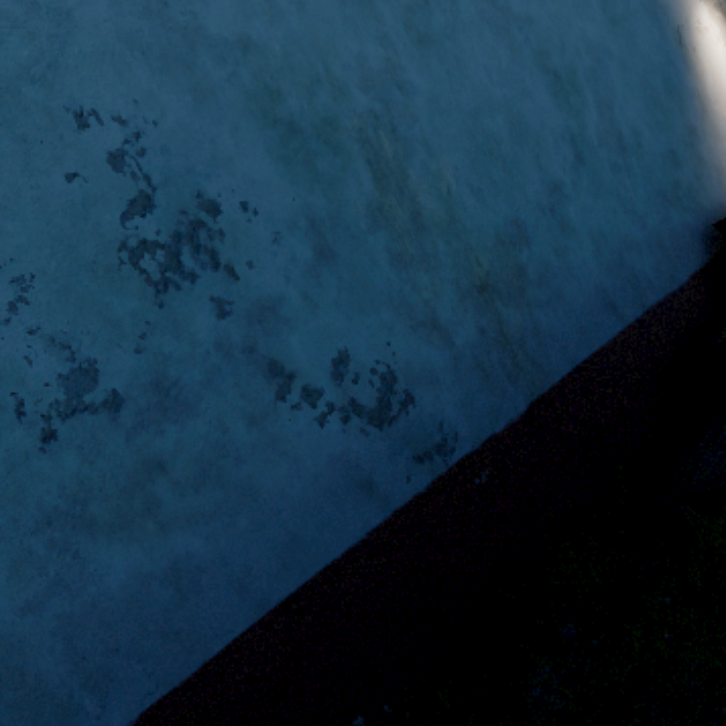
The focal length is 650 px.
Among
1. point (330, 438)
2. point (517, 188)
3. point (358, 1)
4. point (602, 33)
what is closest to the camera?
point (330, 438)

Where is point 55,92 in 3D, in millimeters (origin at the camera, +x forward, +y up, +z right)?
(2194, 937, -1074)

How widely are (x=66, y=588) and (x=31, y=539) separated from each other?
185mm

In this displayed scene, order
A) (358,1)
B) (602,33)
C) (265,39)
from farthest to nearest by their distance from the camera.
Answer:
(602,33) > (358,1) > (265,39)

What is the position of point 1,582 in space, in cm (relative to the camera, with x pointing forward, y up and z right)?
(175, -64, -105)

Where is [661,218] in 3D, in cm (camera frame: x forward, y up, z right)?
(526, 107, 221)

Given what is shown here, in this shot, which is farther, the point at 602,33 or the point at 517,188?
the point at 602,33

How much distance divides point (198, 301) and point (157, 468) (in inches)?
25.4

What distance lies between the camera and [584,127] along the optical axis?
4743 millimetres

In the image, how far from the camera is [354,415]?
279cm

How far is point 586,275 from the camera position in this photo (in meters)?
4.34

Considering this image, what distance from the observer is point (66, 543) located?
6.20 feet

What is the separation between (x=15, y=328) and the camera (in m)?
1.93

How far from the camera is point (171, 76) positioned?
2535 mm

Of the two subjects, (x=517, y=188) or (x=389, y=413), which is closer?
(x=389, y=413)

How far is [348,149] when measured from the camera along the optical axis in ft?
10.3

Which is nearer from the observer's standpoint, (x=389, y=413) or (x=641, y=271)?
(x=389, y=413)

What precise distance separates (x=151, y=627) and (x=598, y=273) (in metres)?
3.57

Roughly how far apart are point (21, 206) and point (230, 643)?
5.36 feet

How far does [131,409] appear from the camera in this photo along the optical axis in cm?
213

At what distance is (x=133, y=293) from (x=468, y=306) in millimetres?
1835

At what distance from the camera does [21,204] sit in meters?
2.03

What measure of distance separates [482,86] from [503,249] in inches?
39.8
